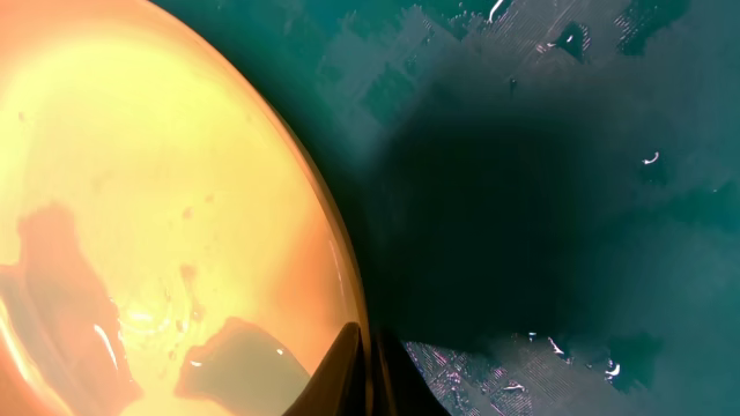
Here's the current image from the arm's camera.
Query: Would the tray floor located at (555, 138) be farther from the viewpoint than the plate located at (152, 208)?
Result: No.
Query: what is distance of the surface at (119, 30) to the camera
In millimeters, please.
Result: About 108 millimeters.
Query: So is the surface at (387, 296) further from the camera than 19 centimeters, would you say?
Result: No.
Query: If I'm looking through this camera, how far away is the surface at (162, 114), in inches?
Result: Maybe 4.3 inches.
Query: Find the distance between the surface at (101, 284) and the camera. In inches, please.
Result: 5.2 inches from the camera.
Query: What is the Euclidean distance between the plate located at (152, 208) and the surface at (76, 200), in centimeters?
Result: Close to 3.4 centimeters.
